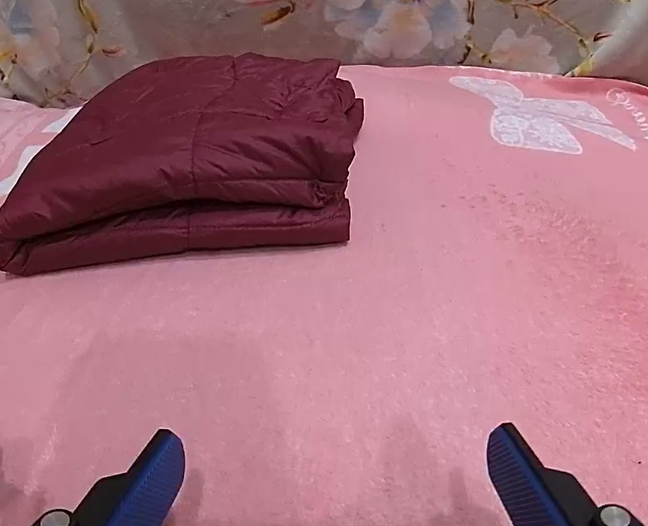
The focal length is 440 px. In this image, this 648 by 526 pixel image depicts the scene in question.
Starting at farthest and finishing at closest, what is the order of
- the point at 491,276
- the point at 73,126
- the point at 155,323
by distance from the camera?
the point at 73,126 > the point at 491,276 > the point at 155,323

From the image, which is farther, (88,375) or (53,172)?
(53,172)

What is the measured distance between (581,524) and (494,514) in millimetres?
68

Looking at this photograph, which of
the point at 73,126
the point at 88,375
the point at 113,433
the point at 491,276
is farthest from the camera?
the point at 73,126

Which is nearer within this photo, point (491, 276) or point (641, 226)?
point (491, 276)

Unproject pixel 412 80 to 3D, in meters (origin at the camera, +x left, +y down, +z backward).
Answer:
(-0.119, -0.252, -0.550)

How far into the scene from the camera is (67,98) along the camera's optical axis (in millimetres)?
608

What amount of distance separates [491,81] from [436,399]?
0.57m

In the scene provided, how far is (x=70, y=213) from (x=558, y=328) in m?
0.28

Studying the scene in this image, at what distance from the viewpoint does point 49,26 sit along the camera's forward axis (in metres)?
0.50

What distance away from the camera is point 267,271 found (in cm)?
23.5

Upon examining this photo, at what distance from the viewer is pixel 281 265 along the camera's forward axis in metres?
0.24

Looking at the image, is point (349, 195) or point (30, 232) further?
point (349, 195)

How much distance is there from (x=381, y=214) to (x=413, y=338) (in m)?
0.11

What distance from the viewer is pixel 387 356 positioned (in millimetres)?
180

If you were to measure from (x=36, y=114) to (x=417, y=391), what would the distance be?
0.66 metres

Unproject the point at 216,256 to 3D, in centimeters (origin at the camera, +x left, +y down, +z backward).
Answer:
(6.3, -0.5, -25.0)

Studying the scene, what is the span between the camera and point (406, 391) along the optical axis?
0.17 meters

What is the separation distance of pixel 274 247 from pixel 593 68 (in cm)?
63.1

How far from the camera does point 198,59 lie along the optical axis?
1.270 ft

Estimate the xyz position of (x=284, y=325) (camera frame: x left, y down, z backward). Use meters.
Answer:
(0.018, 0.029, -0.199)

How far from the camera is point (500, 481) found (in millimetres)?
95

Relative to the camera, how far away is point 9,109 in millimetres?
530
